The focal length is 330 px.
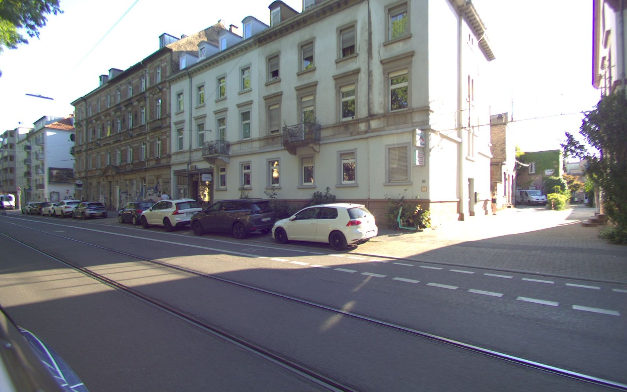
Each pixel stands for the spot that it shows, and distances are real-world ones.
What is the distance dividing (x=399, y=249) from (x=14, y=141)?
99.3 m

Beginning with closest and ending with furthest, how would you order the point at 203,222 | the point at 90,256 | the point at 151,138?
the point at 90,256
the point at 203,222
the point at 151,138

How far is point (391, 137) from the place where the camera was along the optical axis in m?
16.1

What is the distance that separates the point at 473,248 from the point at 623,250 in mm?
3625

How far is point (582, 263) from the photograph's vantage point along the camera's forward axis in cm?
748

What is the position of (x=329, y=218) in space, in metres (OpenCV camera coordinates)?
(0.69, 0.75, 10.83)

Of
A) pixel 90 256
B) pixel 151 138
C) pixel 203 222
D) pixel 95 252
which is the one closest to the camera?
pixel 90 256

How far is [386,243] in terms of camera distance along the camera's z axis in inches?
443

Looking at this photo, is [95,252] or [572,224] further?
[572,224]

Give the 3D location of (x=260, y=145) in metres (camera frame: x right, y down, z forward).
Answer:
(-3.35, -3.32, 22.52)

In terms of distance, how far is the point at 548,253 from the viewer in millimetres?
8704

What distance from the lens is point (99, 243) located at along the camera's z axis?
446 inches

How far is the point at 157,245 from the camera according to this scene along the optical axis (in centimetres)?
1086

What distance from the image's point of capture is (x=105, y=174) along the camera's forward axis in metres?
39.8

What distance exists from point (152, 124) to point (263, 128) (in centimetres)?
1600

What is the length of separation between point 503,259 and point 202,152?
23795mm

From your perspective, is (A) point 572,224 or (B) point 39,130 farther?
(B) point 39,130

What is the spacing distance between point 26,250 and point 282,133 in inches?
559

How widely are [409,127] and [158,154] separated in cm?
2543

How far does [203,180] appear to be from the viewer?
25533mm

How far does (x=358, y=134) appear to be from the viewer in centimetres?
1744

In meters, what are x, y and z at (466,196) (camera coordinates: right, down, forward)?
(9.33, 0.09, 19.20)
